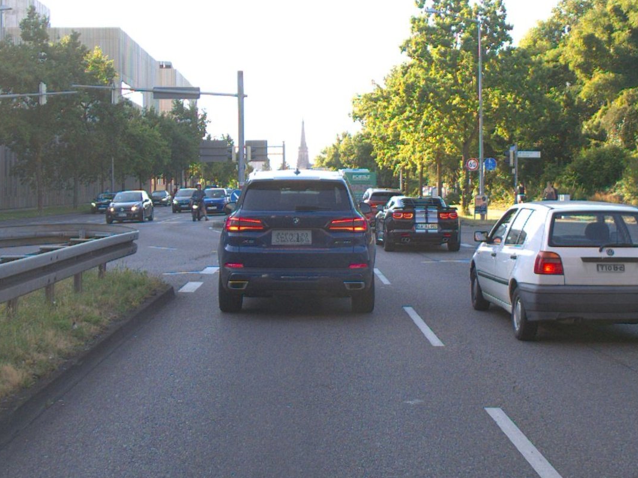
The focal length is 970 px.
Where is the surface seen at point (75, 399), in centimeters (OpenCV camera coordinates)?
(-184, 115, 736)

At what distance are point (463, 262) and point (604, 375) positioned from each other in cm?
1209

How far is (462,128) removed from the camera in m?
52.8

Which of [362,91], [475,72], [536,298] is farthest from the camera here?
[362,91]

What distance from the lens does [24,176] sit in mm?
70098

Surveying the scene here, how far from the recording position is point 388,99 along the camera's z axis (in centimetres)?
6213

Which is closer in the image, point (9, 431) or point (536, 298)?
point (9, 431)

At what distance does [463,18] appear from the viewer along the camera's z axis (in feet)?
168

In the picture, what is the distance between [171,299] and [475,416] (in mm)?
7197

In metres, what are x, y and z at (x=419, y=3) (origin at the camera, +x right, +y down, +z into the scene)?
(5.65, -12.56, 53.86)

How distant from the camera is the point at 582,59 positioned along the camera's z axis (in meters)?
63.9

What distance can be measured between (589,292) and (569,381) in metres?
1.42

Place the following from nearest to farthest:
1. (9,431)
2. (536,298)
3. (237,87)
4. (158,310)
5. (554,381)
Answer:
1. (9,431)
2. (554,381)
3. (536,298)
4. (158,310)
5. (237,87)

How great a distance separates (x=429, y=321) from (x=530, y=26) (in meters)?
69.3

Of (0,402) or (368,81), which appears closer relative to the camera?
(0,402)

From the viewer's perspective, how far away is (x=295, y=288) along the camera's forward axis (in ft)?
36.0

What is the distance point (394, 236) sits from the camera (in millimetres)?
23216

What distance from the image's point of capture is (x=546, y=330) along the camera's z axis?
9.72 meters

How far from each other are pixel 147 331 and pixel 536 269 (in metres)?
4.32

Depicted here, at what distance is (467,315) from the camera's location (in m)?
12.3

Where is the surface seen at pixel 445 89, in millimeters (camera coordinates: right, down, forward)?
(6624, -7502, 50733)

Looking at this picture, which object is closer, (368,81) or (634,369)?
(634,369)

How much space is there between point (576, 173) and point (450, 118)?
11.1 metres
